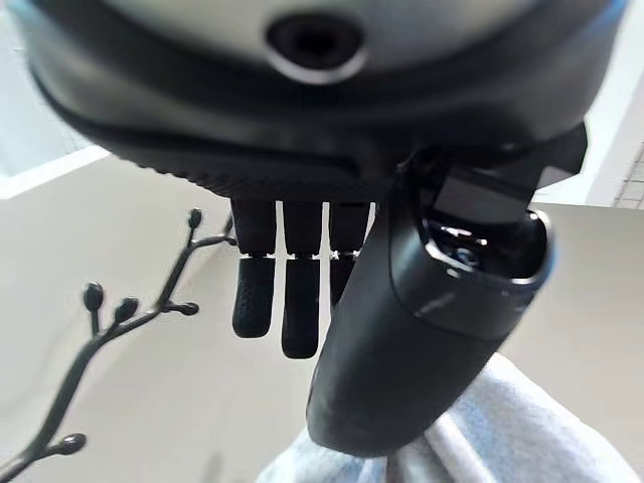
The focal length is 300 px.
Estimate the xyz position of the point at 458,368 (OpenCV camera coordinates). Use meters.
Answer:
(0.029, 0.027, 0.073)

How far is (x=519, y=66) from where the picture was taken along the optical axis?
0.153 feet

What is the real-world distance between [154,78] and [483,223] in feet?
0.212

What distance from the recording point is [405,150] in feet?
0.192

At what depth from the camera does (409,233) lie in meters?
0.062

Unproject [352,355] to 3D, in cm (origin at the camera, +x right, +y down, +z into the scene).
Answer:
(0.4, 2.6, 7.7)

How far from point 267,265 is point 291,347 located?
0.040 m

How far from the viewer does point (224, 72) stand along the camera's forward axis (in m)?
0.047

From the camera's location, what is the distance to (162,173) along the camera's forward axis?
0.065m

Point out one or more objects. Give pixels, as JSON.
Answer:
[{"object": "clothes rack", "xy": [111, 332]}]

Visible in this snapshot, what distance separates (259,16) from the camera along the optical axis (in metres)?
0.041

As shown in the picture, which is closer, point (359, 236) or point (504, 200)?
point (504, 200)

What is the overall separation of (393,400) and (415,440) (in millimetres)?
31

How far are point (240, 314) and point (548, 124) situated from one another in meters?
0.127

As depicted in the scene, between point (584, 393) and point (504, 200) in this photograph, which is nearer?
point (504, 200)

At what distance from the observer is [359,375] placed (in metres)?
0.078

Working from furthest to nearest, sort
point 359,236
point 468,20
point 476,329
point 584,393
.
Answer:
1. point 584,393
2. point 359,236
3. point 476,329
4. point 468,20

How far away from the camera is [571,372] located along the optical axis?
523mm
